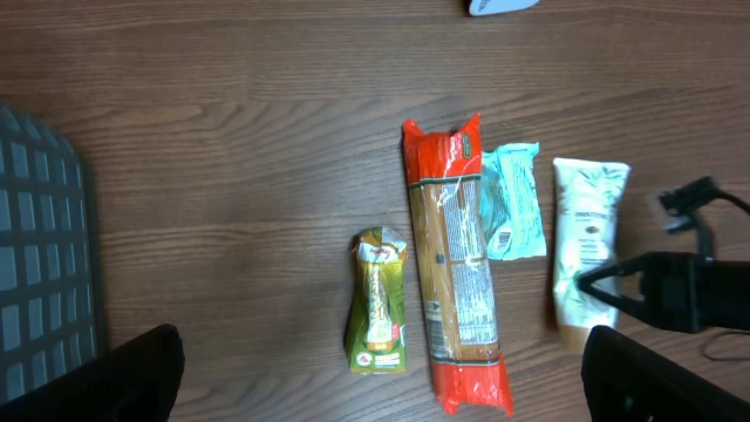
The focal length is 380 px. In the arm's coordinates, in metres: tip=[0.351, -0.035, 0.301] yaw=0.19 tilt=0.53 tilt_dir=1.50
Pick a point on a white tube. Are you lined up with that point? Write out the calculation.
White tube: at (592, 181)
Where the gripper would land: (330, 260)
Error right in the image ~ 0.283 m
Error up in the image ~ 0.089 m
Image right, in the arm's axes = (cos(yaw), sin(yaw)) = (cos(0.19), sin(0.19)) = (0.982, 0.189)
Image up, in the arm's axes = (-sin(yaw), cos(yaw)) = (-0.189, 0.982)
Move = error right * image right + error up * image up = 0.283 * (0.982, 0.189) + 0.089 * (-0.189, 0.982) = (0.261, 0.141) m
New position = tip + move = (0.351, -0.035) + (0.261, 0.141) = (0.612, 0.106) m
Distance to move = sqrt(0.261**2 + 0.141**2) = 0.297 m
Lined up (within 0.02 m)? 0.297 >= 0.02, so no
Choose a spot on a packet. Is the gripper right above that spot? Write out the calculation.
Packet: at (441, 154)
Where the gripper would land: (330, 260)
Error right in the image ~ 0.104 m
Error up in the image ~ 0.107 m
Image right, in the arm's axes = (cos(yaw), sin(yaw)) = (cos(0.19), sin(0.19)) = (0.982, 0.189)
Image up, in the arm's axes = (-sin(yaw), cos(yaw)) = (-0.189, 0.982)
Move = error right * image right + error up * image up = 0.104 * (0.982, 0.189) + 0.107 * (-0.189, 0.982) = (0.082, 0.125) m
New position = tip + move = (0.351, -0.035) + (0.082, 0.125) = (0.433, 0.090) m
Distance to move = sqrt(0.082**2 + 0.125**2) = 0.149 m
Lined up (within 0.02 m)? 0.149 >= 0.02, so no
